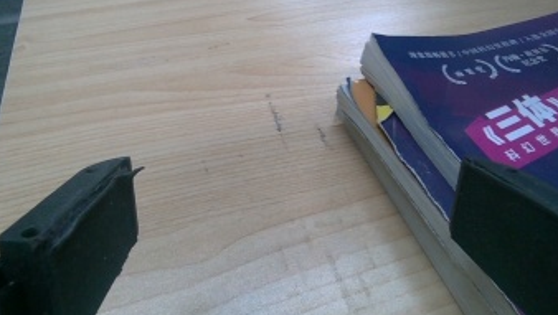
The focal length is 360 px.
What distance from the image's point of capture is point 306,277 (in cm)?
14.7

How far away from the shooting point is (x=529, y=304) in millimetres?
77

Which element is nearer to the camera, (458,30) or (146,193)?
(146,193)

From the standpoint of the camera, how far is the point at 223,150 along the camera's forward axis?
0.602ft

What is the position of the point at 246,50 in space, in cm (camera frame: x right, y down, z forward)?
(-2.2, -7.1, 23.5)

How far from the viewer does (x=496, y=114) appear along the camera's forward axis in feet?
0.528

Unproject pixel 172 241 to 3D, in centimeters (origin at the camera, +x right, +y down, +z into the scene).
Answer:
(-4.6, 3.6, 15.3)

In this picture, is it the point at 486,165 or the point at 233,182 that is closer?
the point at 486,165

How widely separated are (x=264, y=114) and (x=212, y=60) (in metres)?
0.059

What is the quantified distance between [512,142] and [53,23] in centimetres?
28.8

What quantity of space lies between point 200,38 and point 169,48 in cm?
2.3

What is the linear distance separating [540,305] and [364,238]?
86mm

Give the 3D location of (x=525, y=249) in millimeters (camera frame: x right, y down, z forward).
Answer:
(51, 19, 77)

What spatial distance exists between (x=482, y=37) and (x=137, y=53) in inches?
8.05

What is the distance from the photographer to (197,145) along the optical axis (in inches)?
7.27

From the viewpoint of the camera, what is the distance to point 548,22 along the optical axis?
215 mm

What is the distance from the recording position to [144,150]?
0.594 ft

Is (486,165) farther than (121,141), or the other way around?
(121,141)

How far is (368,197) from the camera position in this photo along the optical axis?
172 millimetres

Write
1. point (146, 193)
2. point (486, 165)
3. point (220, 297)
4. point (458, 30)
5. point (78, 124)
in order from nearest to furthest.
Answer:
point (486, 165) → point (220, 297) → point (146, 193) → point (78, 124) → point (458, 30)

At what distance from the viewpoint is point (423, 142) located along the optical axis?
0.153 meters

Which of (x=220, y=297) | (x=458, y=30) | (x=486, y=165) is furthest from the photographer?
(x=458, y=30)

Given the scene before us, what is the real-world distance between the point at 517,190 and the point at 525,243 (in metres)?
0.011
